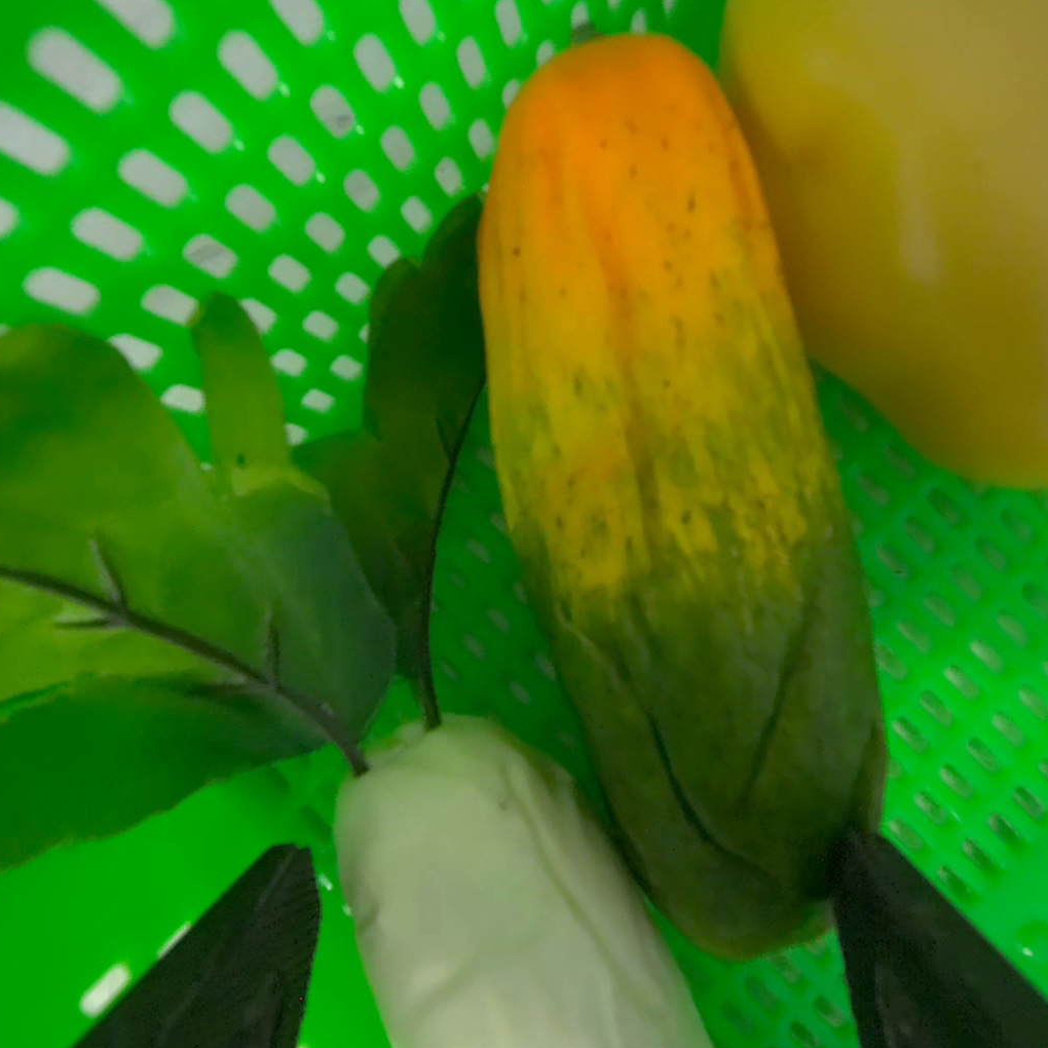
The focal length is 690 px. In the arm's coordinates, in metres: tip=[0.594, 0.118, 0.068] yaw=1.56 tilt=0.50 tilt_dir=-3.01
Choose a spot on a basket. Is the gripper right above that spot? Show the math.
Basket: at (20, 104)
Spot straight below the gripper: (559, 867)
Offset right in the image ~ -0.057 m
Offset up in the image ~ 0.088 m
Image right, in the arm's axes = (cos(yaw), sin(yaw)) = (cos(1.56), sin(1.56)) = (0.011, 1.000)
Image up, in the arm's axes = (-sin(yaw), cos(yaw)) = (-1.000, 0.011)
Move = offset right * image right + offset up * image up = -0.057 * (0.011, 1.000) + 0.088 * (-1.000, 0.011) = (-0.089, -0.056) m
Target = tip + move = (0.594, 0.118) + (-0.089, -0.056) = (0.505, 0.062) m
Distance to move = sqrt((-0.089)**2 + (-0.056)**2) = 0.105 m
Lined up (within 0.02 m)? 0.105 >= 0.02, so no
